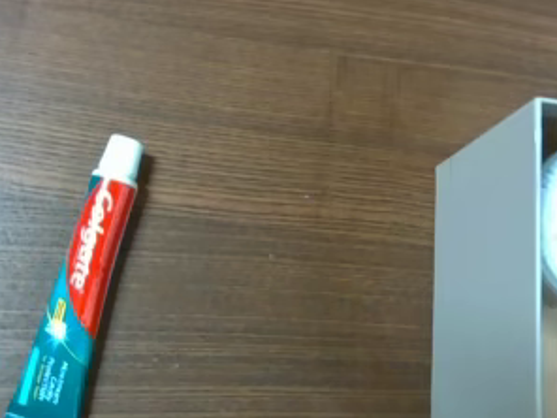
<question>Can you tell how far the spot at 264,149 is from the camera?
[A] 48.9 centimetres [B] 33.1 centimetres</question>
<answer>B</answer>
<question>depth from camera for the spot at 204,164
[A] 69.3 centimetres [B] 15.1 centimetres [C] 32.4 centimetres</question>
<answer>C</answer>
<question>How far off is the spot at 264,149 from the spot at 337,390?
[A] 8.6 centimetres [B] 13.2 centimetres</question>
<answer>B</answer>
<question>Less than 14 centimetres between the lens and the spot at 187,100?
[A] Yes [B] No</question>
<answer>B</answer>
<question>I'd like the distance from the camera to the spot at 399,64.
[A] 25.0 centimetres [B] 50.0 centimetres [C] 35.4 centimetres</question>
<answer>C</answer>
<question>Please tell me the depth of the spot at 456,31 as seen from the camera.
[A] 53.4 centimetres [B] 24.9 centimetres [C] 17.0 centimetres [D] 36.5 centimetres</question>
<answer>D</answer>
